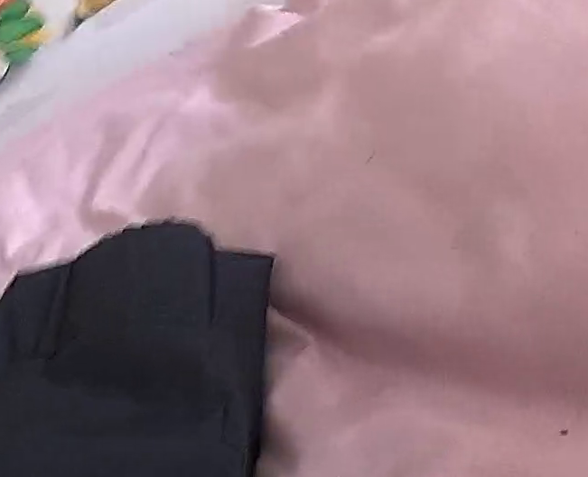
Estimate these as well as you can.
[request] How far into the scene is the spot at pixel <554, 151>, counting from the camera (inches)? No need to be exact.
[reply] Close to 6 in.
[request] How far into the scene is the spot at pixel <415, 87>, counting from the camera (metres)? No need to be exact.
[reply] It's about 0.21 m away.
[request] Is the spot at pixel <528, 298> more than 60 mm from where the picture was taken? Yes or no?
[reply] Yes.
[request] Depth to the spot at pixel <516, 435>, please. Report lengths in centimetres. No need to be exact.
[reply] The depth is 12 cm.
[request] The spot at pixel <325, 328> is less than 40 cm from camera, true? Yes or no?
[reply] Yes.
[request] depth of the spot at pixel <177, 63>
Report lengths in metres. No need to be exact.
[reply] It's roughly 0.46 m from the lens.
